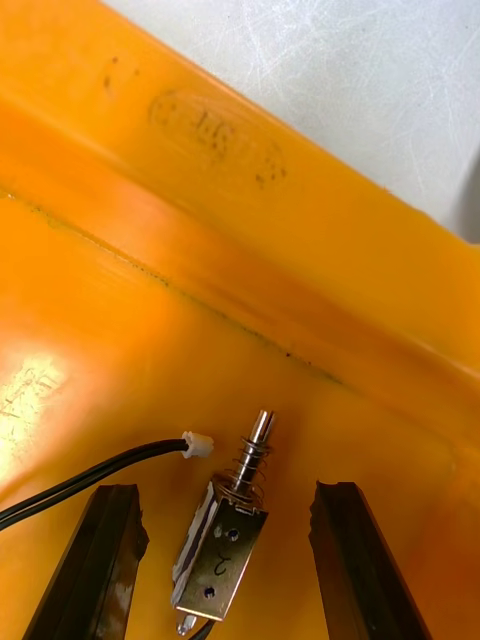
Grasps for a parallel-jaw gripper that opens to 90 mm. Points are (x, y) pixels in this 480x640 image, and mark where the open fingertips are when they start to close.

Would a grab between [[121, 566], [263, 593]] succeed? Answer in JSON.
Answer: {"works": true}

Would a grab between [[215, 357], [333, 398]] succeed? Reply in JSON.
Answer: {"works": false, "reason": "misses"}

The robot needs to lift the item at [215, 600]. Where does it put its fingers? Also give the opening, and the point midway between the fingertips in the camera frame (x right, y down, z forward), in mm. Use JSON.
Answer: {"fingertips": [[163, 483], [285, 523]], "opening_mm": 37, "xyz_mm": [-1, 54, 108]}

